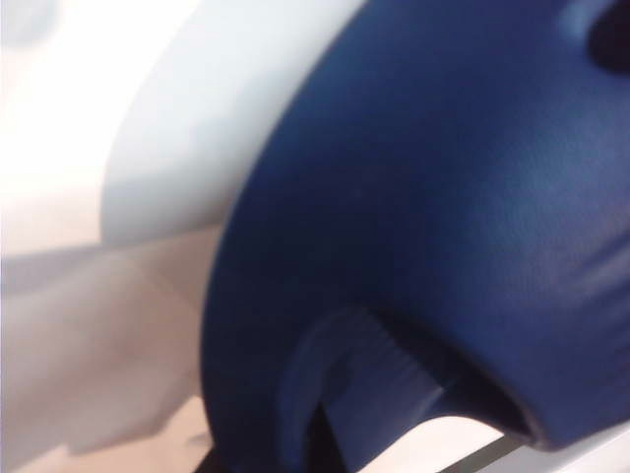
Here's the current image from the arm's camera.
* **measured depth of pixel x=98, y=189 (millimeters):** 103
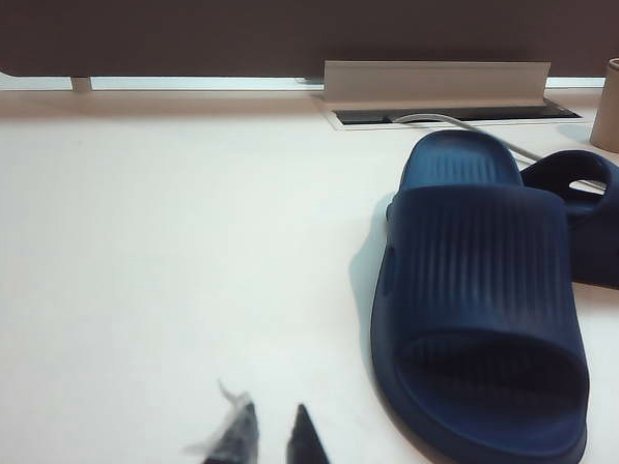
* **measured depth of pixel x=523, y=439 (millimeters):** 219
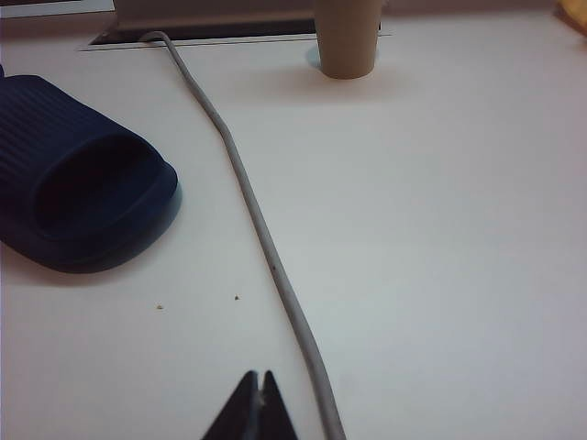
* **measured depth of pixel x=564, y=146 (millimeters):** 299
